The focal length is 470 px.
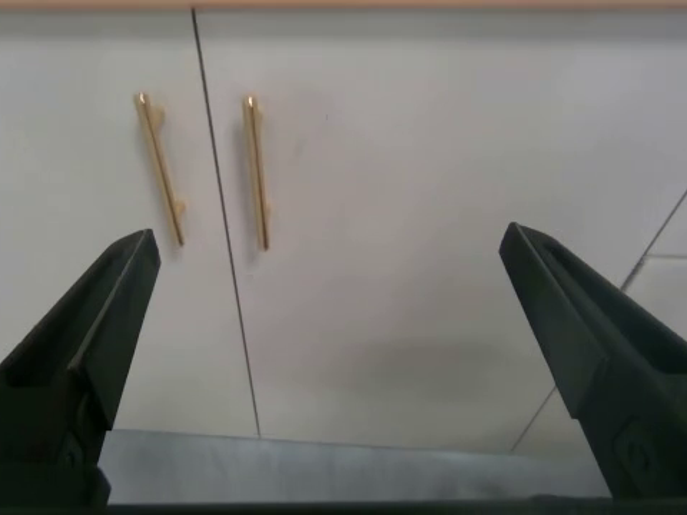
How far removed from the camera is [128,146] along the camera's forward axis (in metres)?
0.366

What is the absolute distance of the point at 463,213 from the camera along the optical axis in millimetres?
419

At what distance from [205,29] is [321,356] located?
41.1 cm

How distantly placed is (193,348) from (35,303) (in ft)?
0.661

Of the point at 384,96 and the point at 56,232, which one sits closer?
the point at 384,96

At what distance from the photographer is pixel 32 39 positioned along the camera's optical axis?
0.976 feet

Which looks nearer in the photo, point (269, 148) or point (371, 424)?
point (269, 148)

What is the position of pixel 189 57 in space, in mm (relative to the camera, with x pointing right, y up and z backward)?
(-108, 140, -315)

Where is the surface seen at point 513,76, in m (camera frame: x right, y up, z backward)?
(0.115, 0.124, -0.329)

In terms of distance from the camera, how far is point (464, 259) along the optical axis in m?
0.463

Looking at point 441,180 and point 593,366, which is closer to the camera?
point 593,366

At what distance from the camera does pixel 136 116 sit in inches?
13.67

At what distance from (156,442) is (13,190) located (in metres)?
0.654

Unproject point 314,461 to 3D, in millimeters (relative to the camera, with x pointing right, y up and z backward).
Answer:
(-57, -390, -876)

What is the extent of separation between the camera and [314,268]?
474 millimetres

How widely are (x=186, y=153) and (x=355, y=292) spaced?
22.8 centimetres

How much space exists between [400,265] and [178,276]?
0.236 meters

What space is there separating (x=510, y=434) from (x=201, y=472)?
55.7 centimetres

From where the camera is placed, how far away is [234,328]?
55.3 centimetres

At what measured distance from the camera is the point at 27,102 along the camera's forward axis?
33.4 centimetres

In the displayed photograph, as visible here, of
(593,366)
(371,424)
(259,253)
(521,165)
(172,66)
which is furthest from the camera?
(371,424)

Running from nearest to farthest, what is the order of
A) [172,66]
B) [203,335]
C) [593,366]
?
[593,366], [172,66], [203,335]

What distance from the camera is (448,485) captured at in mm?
856
